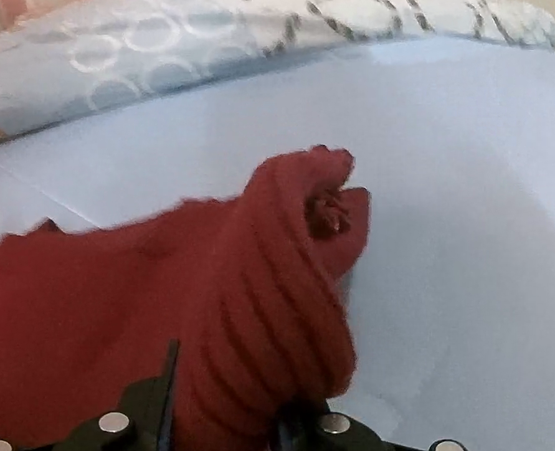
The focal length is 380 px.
Question: Do you have the sheet in sight? Answer yes or no.
Answer: yes

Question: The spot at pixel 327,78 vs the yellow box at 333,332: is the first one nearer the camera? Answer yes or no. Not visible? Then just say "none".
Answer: none

